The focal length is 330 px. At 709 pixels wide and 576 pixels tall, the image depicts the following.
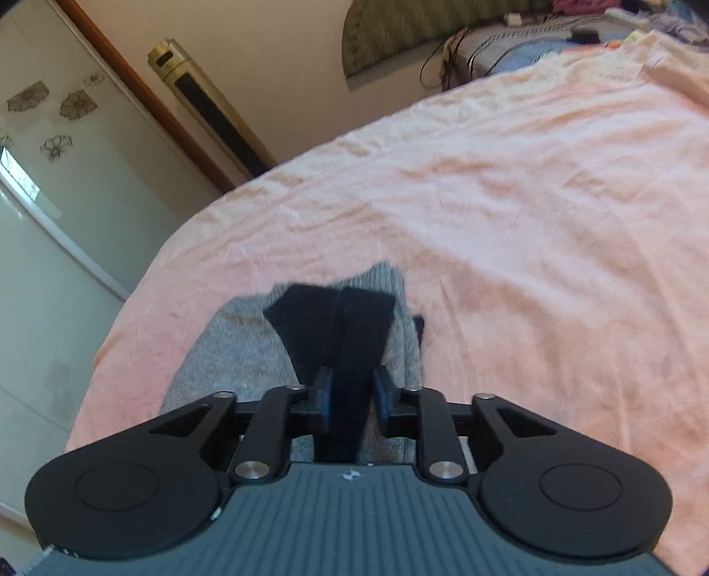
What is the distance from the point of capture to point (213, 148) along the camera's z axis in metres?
1.293

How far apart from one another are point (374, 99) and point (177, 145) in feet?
2.937

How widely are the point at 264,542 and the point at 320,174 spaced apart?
450 mm

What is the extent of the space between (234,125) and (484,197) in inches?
42.10

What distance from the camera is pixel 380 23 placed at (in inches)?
33.46

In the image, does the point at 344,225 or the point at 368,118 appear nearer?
the point at 344,225

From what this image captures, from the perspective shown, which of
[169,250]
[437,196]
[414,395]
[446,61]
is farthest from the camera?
[446,61]

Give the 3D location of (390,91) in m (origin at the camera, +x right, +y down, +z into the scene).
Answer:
(0.149, -0.772, 1.062)

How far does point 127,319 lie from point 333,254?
47.5 cm

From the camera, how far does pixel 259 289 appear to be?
0.336 metres

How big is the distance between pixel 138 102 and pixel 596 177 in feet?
5.260

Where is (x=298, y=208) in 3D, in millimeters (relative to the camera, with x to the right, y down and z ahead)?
(-66, -111, 403)

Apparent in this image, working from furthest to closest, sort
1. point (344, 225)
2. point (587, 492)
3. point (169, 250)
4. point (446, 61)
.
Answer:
1. point (446, 61)
2. point (169, 250)
3. point (344, 225)
4. point (587, 492)

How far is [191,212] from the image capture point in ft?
4.124

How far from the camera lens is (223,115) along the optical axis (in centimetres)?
97.1

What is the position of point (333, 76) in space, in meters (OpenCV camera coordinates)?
(-0.066, -0.819, 1.028)

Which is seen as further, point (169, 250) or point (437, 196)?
point (169, 250)

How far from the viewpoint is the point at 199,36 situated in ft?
2.853

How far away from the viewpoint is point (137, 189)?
1.009m

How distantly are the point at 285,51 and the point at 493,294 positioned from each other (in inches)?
48.46

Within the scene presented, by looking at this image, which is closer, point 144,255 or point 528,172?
point 528,172

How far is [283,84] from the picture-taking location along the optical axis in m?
1.058

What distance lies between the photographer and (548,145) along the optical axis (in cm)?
23.7
